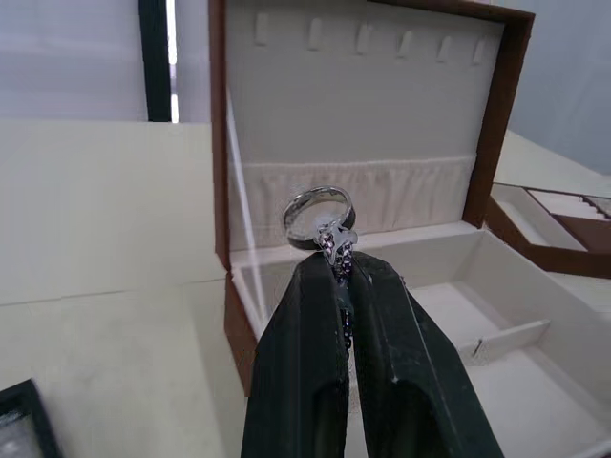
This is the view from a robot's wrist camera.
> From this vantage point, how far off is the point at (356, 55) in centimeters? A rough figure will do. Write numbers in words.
twenty-five centimetres
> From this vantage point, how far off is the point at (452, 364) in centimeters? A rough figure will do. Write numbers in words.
six centimetres
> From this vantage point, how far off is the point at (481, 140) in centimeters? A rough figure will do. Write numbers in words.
thirty-two centimetres
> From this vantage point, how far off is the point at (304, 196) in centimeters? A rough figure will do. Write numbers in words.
twelve centimetres
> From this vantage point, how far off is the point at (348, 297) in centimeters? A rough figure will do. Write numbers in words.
nine centimetres
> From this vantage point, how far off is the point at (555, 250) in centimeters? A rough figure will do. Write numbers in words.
thirty-eight centimetres
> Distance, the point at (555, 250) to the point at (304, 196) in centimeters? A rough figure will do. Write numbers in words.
thirty-six centimetres
